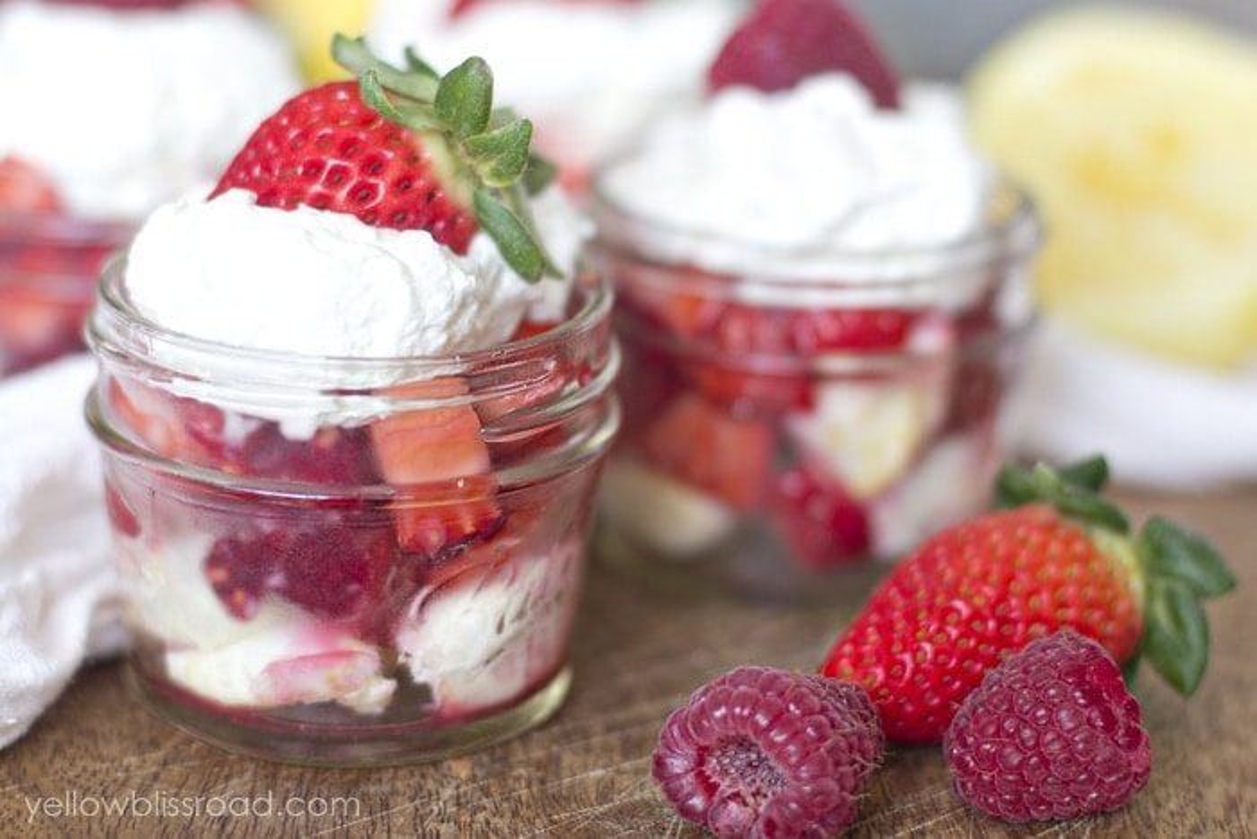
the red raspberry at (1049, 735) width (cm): 2.2
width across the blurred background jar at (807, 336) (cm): 6.7
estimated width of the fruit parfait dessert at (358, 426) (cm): 6.7
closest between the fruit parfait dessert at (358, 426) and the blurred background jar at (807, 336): fruit parfait dessert
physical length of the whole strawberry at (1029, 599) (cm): 5.4
